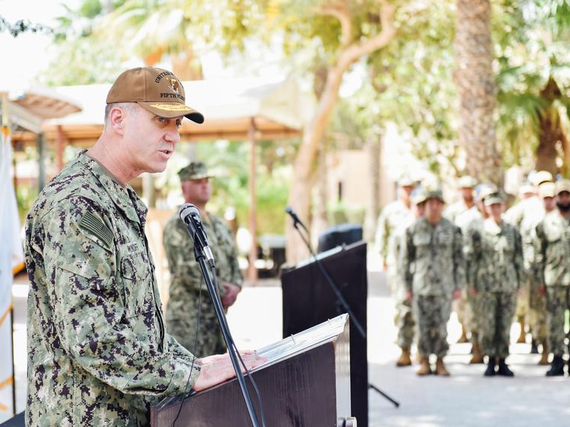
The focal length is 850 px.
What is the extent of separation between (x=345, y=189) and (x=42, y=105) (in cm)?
5566

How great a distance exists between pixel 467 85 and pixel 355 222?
100 ft

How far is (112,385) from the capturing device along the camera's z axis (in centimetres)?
242

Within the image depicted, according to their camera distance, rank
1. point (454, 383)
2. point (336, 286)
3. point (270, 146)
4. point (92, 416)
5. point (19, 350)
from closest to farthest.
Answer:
point (92, 416)
point (336, 286)
point (454, 383)
point (19, 350)
point (270, 146)

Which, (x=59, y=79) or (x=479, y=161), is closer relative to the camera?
(x=479, y=161)

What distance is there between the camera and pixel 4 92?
742 cm

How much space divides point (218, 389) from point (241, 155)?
45.3 m

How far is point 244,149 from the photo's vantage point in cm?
4914

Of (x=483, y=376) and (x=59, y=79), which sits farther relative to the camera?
(x=59, y=79)

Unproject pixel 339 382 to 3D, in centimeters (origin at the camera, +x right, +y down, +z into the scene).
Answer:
(19, 58, 292)

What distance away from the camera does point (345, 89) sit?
37.3m

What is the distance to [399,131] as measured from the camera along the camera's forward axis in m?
23.0

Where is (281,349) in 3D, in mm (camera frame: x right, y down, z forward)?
(-10, 459, 2862)

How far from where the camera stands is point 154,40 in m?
21.4

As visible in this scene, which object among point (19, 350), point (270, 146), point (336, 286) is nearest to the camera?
point (336, 286)

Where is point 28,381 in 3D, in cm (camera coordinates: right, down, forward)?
(-81, 53, 264)

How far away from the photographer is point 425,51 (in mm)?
22700

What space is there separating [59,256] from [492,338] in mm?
7529

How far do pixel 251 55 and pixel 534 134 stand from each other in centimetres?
2314

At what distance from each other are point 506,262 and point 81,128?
1047 centimetres

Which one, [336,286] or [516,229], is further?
[516,229]

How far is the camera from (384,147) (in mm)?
50893

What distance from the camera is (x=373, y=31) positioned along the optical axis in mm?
19592
